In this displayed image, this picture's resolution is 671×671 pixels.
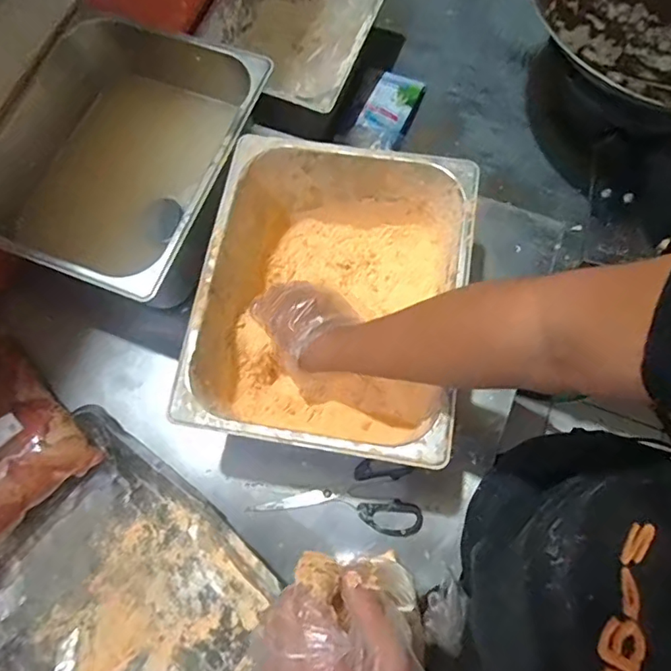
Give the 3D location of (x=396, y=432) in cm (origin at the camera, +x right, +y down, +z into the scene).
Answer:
(6.8, 10.8, 58.6)

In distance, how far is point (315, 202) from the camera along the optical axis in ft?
2.13

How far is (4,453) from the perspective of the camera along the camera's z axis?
551mm

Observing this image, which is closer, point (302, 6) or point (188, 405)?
point (188, 405)

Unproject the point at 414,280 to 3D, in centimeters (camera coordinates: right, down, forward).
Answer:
(9.7, -6.8, 64.6)

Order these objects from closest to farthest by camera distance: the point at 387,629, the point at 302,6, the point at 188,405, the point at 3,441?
the point at 387,629 < the point at 188,405 < the point at 3,441 < the point at 302,6

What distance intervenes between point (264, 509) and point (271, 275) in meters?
0.28

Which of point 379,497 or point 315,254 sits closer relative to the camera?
point 379,497

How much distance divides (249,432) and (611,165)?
0.87m

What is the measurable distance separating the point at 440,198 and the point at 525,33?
0.68 meters

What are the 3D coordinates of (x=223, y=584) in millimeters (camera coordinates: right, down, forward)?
(-114, 254, 534)

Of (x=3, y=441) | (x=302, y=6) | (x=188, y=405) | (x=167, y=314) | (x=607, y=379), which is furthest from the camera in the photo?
(x=302, y=6)

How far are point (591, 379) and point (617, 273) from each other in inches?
2.59

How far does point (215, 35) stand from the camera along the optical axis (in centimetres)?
90.3

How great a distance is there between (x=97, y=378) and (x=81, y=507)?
0.15m

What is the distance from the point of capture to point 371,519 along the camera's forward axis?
590 millimetres

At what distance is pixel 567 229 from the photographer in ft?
2.99

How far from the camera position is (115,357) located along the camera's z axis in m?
0.67

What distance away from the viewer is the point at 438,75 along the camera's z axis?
100.4 centimetres

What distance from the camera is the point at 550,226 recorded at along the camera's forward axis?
0.70 m

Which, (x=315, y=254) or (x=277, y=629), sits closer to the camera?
(x=277, y=629)

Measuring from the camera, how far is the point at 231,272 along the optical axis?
0.58m

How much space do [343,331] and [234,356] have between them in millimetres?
164
